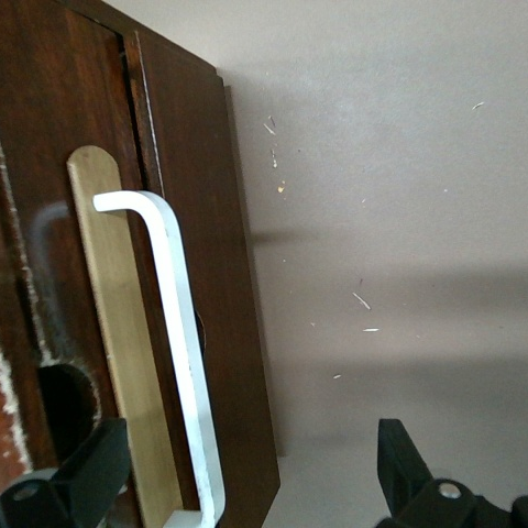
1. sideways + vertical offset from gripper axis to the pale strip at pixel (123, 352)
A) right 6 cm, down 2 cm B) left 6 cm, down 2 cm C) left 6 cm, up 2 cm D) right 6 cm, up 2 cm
C) left 6 cm, up 2 cm
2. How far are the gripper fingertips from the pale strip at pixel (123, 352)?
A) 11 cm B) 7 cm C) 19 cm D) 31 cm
B) 7 cm
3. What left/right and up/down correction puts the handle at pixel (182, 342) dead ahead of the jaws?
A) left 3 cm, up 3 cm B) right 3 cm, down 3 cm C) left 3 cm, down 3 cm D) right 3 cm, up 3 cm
A) left 3 cm, up 3 cm
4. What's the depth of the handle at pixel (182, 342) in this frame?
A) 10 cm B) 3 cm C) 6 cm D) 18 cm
D) 18 cm
